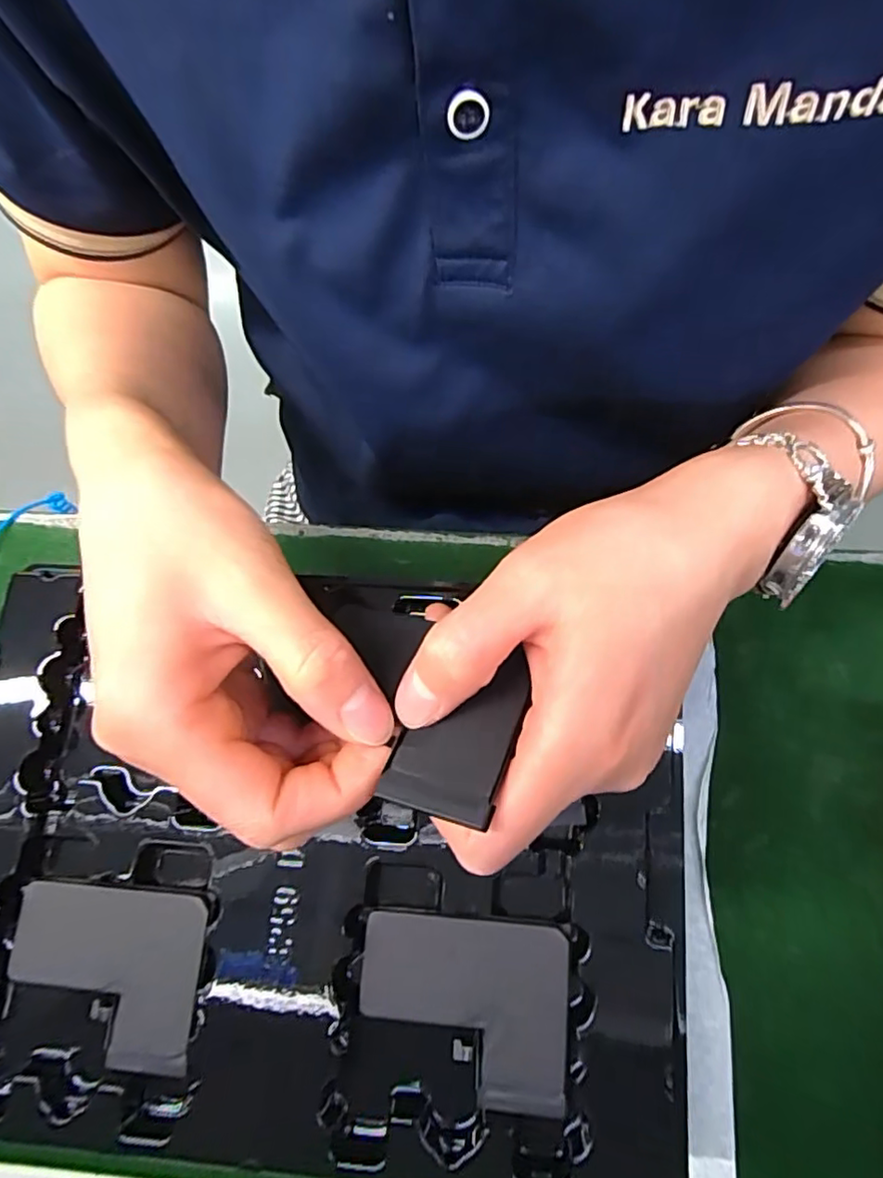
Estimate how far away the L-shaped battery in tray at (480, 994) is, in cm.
22.0
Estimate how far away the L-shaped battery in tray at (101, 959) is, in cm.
22.9
